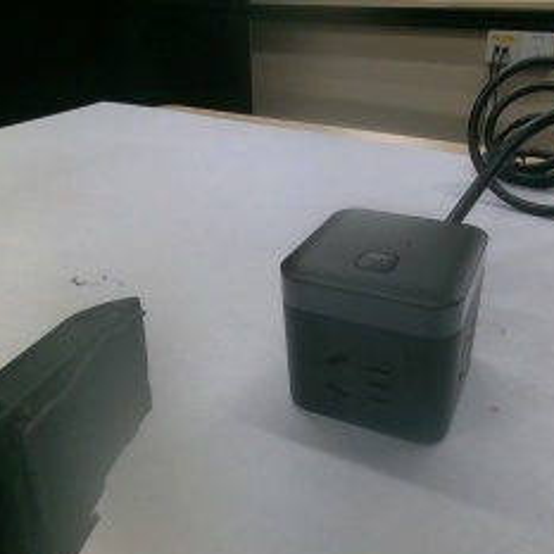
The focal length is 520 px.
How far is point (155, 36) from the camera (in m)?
1.128
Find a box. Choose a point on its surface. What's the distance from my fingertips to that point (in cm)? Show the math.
Where the fingertips would meet: at (372, 315), depth ≈ 11.2 cm
Box: at (383, 274), depth ≈ 15.8 cm
Forward = object depth - fingertip depth = 15.8 - 11.2 = 4.6 cm
Right of the fingertips ≈ 0.7 cm
Down from the fingertips ≈ -1.0 cm
Total distance = sqrt(forward^2 + right^2 + down^2) = sqrt(4.6^2 + 0.7^2 + (-1.0)^2) = 4.8 cm
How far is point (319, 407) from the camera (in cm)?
18.4
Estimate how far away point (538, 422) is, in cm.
18.3
